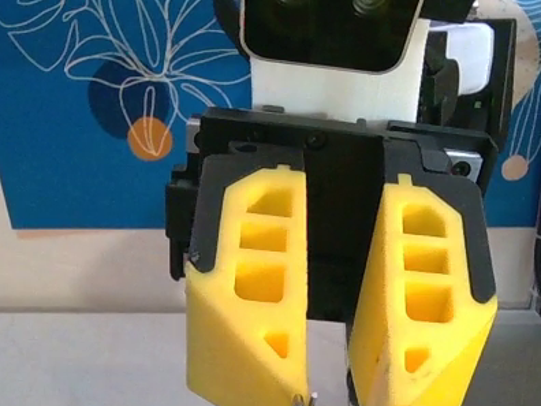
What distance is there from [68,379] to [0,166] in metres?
0.327

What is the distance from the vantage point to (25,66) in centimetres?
74.4

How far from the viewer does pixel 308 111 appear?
0.169 metres

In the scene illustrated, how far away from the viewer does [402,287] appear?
0.115m

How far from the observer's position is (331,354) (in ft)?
2.265

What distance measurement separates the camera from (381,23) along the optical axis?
133mm

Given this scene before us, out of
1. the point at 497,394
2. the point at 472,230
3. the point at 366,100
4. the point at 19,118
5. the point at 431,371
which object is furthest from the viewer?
the point at 19,118

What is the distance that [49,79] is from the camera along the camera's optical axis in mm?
747

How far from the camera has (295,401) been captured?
0.310 feet

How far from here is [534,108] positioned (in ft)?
2.282

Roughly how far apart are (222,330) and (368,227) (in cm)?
7.4

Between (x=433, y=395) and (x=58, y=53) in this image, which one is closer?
(x=433, y=395)

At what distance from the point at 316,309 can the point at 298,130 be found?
0.060 metres

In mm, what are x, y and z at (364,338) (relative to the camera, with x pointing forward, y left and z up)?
(134, -24, -35)

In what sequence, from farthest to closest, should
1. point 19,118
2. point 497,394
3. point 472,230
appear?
1. point 19,118
2. point 497,394
3. point 472,230

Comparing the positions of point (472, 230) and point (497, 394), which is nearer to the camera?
point (472, 230)

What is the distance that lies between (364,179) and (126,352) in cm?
64.1

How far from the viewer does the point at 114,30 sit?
716mm

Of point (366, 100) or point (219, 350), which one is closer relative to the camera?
point (219, 350)

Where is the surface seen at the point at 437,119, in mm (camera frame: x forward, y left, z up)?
(280, -87, 43)

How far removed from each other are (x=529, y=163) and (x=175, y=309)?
0.563 m

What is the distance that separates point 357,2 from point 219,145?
54 millimetres

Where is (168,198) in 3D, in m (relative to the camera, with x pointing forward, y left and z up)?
(0.167, 0.031, 0.001)
